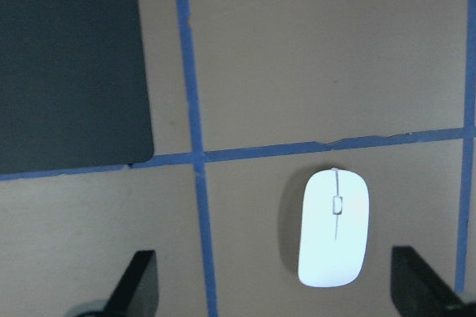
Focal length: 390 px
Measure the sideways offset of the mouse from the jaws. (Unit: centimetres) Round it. right by 7
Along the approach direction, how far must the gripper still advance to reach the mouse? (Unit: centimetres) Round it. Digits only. 16
